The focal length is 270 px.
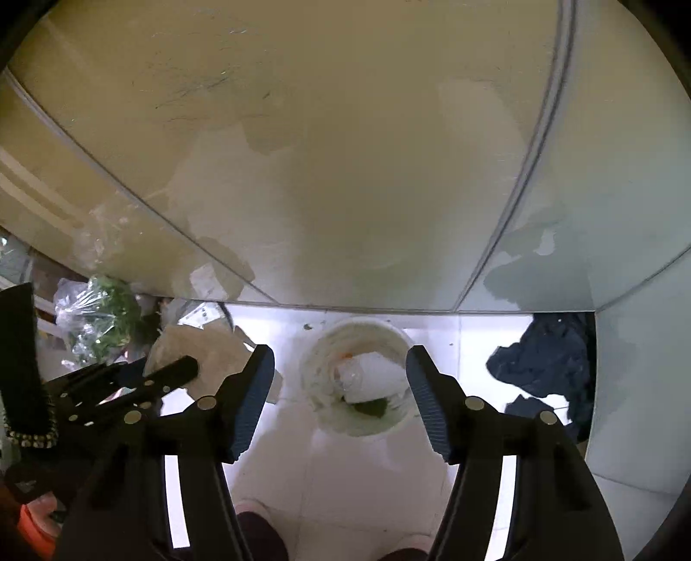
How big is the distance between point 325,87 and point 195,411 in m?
0.14

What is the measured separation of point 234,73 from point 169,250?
0.968 ft

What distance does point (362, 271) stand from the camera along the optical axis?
323mm

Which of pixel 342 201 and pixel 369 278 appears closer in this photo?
pixel 342 201

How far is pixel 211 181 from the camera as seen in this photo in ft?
0.58

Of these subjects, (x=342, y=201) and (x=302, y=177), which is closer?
(x=302, y=177)

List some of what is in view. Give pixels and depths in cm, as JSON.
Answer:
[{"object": "white bin", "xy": [400, 339], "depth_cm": 37.0}, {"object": "dark blue cloth", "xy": [549, 363], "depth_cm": 39.0}]

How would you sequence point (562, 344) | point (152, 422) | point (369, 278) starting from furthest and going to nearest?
point (562, 344) → point (369, 278) → point (152, 422)

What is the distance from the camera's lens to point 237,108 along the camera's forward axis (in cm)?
11.2

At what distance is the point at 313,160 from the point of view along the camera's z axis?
0.15m

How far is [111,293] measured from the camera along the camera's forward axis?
17.90 inches

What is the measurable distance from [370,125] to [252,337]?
54.2 centimetres

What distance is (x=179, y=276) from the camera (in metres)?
0.43

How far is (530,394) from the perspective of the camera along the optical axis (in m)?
0.39

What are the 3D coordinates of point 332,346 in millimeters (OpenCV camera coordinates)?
(-8, 97, 422)

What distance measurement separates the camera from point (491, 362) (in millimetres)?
442

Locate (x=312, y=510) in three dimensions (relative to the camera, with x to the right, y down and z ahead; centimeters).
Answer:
(-5.2, 48.2, 41.8)

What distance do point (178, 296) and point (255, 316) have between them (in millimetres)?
222
